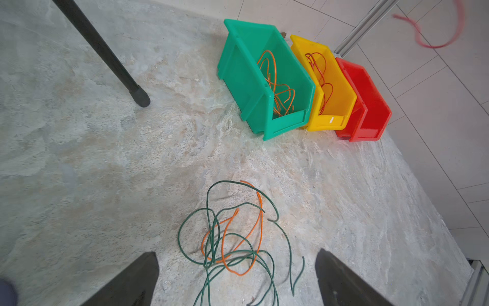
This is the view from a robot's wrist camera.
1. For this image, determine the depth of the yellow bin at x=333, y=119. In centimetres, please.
It's about 35.3 cm away.
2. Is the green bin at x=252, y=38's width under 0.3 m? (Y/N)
Y
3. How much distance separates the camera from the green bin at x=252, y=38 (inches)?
Approximately 12.2 in.
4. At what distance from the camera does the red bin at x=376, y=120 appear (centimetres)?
It's 41.7 cm away.
